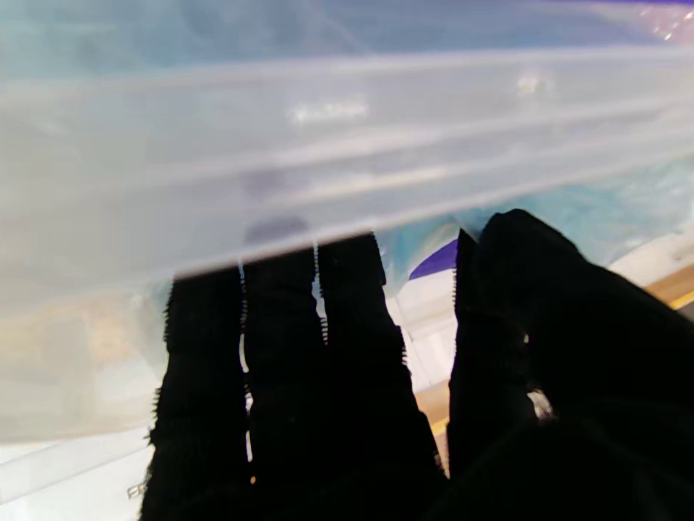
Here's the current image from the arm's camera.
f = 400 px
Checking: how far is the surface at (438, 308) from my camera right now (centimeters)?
Depth: 43.5 cm.
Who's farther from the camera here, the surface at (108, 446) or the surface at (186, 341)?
The surface at (108, 446) sits farther back.
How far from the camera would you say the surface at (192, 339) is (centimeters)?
Looks like 9.4 cm.
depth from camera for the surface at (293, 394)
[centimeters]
Roughly 8.4 cm from the viewpoint.
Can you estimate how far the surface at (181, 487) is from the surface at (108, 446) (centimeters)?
I get 31.9 cm.
